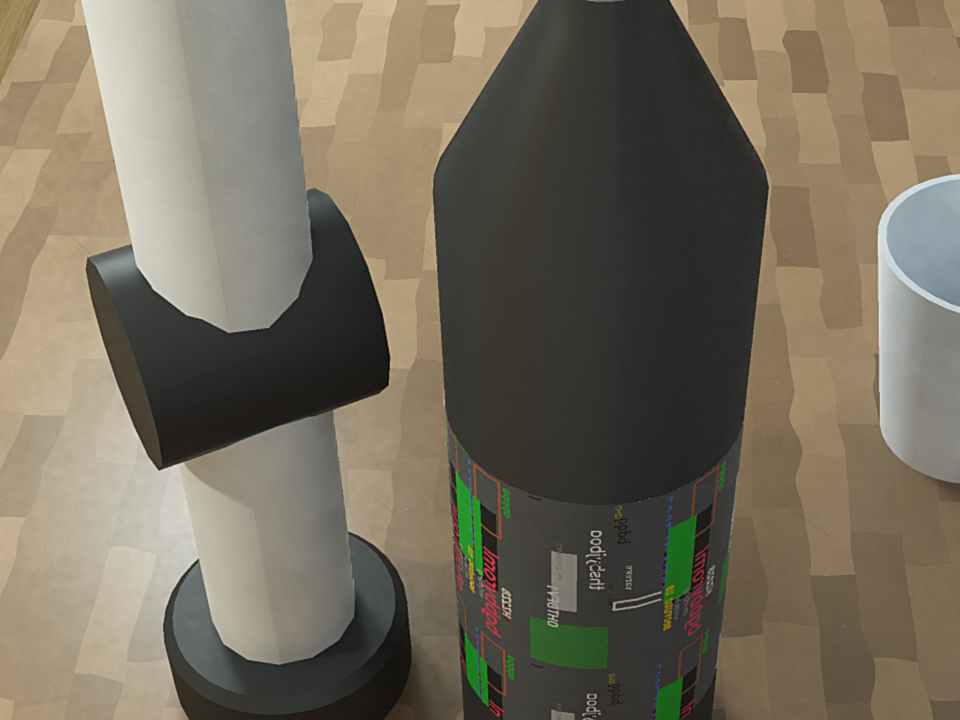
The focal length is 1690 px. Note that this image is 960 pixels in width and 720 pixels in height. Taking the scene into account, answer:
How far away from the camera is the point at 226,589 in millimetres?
557

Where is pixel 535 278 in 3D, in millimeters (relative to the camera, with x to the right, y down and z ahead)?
(14, -20, 415)

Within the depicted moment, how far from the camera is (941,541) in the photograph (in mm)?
655

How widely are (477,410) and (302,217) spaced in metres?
0.072

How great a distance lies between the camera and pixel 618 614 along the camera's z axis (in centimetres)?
49.8

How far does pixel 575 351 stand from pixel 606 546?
7.4cm

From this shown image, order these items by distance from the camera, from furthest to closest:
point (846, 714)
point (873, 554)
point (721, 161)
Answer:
1. point (873, 554)
2. point (846, 714)
3. point (721, 161)

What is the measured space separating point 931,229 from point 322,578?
0.286m

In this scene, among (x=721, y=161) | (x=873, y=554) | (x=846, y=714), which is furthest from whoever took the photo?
(x=873, y=554)

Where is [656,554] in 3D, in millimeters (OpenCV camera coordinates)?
(50, 56, 483)

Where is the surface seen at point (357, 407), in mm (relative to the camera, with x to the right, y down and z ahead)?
(-52, 20, 718)

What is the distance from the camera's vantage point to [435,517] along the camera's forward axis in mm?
671

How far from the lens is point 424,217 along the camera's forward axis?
81.3 centimetres

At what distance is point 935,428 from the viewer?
0.657m

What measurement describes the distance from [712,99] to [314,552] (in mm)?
213

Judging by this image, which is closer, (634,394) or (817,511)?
(634,394)

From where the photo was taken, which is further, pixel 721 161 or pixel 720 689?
pixel 720 689

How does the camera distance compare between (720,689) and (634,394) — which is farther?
(720,689)

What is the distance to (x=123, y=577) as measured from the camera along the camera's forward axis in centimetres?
65.3

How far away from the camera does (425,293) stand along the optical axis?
772 mm

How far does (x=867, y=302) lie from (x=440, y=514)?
8.88 inches

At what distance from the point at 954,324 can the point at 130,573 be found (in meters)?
0.324

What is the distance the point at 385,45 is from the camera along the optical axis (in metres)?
0.927
